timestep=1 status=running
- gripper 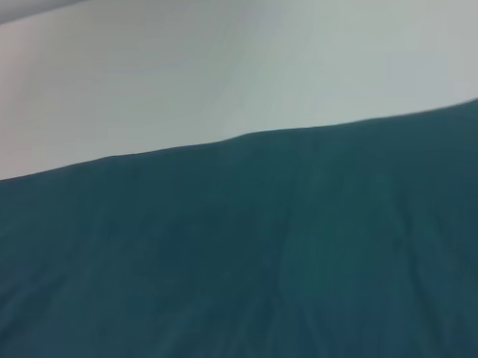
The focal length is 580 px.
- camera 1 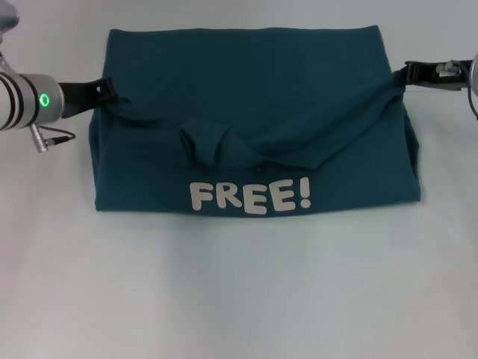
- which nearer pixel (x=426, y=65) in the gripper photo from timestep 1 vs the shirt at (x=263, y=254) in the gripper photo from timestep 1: The shirt at (x=263, y=254) in the gripper photo from timestep 1
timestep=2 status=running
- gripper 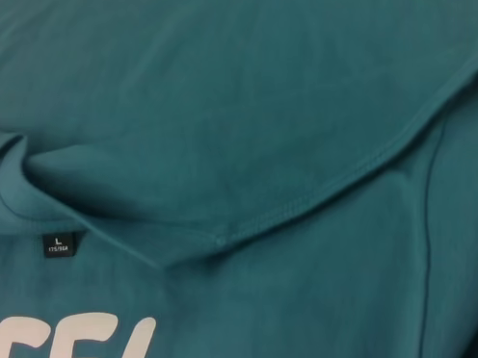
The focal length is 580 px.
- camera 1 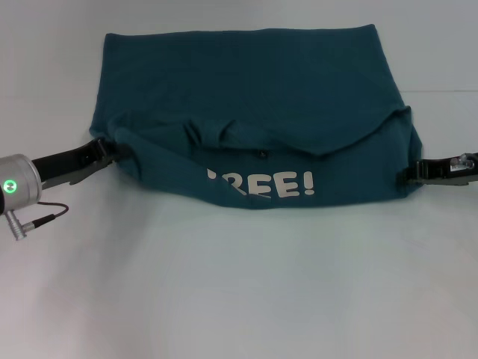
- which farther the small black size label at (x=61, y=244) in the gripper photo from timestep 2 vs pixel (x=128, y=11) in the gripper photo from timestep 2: Pixel (x=128, y=11) in the gripper photo from timestep 2
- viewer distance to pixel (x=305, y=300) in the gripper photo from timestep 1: 14 inches
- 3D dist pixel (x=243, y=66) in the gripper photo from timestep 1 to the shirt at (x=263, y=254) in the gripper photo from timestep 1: 10 inches
